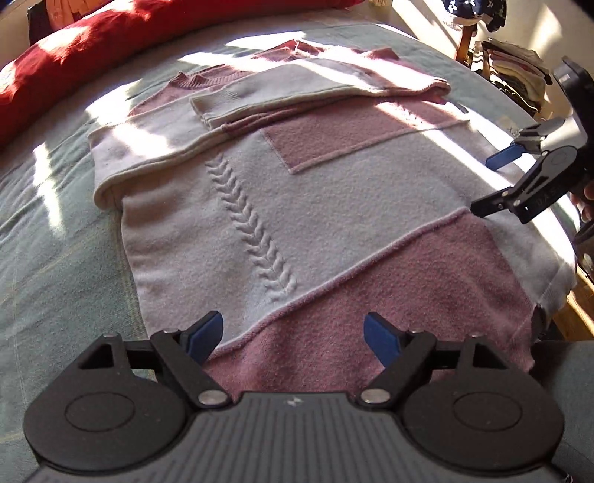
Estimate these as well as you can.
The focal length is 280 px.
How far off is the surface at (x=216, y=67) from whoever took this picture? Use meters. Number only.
0.345
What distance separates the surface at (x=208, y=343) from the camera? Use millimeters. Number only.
118
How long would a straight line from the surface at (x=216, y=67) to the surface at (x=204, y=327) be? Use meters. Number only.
0.395
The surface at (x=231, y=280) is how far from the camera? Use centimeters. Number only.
18.9
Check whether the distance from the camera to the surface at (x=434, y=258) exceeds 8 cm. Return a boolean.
true
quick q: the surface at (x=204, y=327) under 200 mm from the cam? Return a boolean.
true
